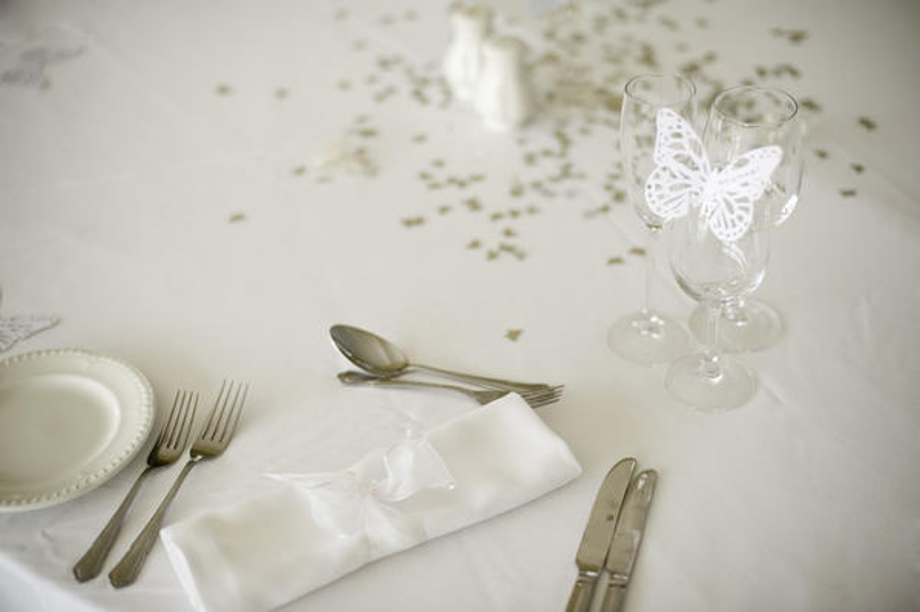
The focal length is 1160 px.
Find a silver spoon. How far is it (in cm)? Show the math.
Pixel: (399, 362)
Edge pixels: (333, 341), (546, 388)
Apparent span = sqrt((546 - 333)^2 + (388 - 341)^2) = 218 px
Physical span: about 17.0 cm
Depth = focal length * physical span / apparent span = 1160 * 17.0 / 218 = 90.5 cm
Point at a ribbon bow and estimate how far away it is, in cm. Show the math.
Pixel: (376, 493)
Edge pixels: (312, 511), (450, 473)
Apparent span = sqrt((450 - 312)^2 + (511 - 473)^2) = 143 px
Physical span: about 9.5 cm
Depth = focal length * physical span / apparent span = 1160 * 9.5 / 143 = 77.1 cm
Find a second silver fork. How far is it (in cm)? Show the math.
Pixel: (198, 453)
Edge pixels: (115, 586), (243, 384)
Apparent span = sqrt((243 - 115)^2 + (586 - 384)^2) = 239 px
Physical span: about 17.5 cm
Depth = focal length * physical span / apparent span = 1160 * 17.5 / 239 = 84.9 cm
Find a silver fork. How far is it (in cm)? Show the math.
Pixel: (473, 393)
Edge pixels: (339, 376), (558, 398)
Apparent span = sqrt((558 - 339)^2 + (398 - 376)^2) = 220 px
Physical span: about 16.4 cm
Depth = focal length * physical span / apparent span = 1160 * 16.4 / 220 = 86.5 cm
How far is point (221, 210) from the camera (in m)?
1.089
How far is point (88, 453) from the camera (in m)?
0.829
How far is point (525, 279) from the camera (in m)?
0.987
